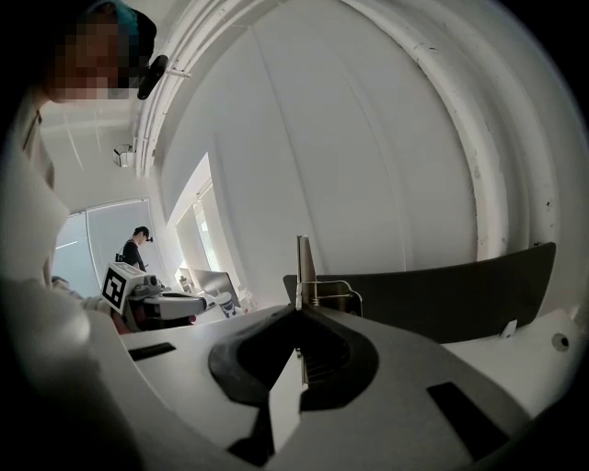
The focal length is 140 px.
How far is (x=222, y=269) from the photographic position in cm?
125.5

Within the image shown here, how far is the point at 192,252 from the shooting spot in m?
1.71

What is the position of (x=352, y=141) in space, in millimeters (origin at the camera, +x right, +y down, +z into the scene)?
(171, -282, 358)

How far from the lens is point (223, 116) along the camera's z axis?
2.064 feet

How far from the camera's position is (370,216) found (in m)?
0.39

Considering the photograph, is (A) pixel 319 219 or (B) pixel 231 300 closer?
(A) pixel 319 219

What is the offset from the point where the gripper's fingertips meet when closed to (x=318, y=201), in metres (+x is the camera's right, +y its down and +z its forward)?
(0.083, -0.163, 0.356)

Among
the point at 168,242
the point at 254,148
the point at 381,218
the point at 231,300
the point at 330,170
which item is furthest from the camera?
the point at 168,242

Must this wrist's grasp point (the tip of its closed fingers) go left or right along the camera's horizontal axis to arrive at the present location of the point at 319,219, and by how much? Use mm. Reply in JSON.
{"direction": "right", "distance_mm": 87}

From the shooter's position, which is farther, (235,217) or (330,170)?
(235,217)

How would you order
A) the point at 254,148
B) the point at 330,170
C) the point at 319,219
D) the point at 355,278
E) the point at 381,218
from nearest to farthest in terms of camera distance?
the point at 355,278
the point at 381,218
the point at 330,170
the point at 319,219
the point at 254,148

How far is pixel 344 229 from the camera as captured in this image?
1.430 ft

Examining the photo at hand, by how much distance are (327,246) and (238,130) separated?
71.5 cm

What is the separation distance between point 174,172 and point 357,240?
2013mm

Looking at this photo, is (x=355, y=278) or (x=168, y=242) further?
(x=168, y=242)

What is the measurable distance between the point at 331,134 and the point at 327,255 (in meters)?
0.41

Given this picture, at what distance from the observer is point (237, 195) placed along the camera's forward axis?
67.5 cm

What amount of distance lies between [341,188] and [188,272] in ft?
6.26

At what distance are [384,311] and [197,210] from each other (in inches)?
69.81

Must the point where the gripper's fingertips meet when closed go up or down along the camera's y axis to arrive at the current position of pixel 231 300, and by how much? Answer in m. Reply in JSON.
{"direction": "down", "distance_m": 0.329}

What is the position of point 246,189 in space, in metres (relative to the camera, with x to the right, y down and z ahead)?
(-0.244, -0.219, 0.632)

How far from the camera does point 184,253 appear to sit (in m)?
2.03

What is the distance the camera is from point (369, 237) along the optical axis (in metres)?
0.40

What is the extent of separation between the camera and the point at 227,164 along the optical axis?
26.51 inches

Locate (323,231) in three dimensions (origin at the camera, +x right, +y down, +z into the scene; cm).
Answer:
(9.4, -1.0, 47.7)

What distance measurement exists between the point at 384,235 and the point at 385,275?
0.14m

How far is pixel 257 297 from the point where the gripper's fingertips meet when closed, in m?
0.78
